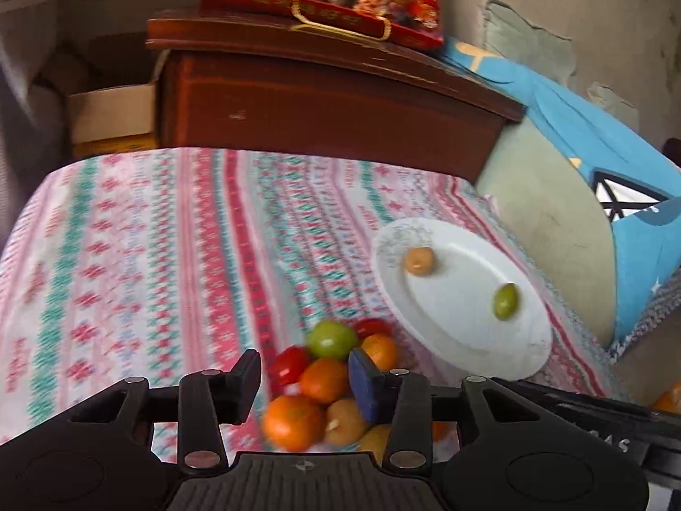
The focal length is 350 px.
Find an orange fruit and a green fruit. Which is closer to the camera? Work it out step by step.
Orange fruit: pixel (293, 422), depth ≈ 17.3 cm
Green fruit: pixel (329, 339), depth ≈ 21.9 cm
Comparison: 17.3 < 21.9
Answer: orange fruit
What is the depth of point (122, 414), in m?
0.072
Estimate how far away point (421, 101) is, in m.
0.367
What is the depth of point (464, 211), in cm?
43.8
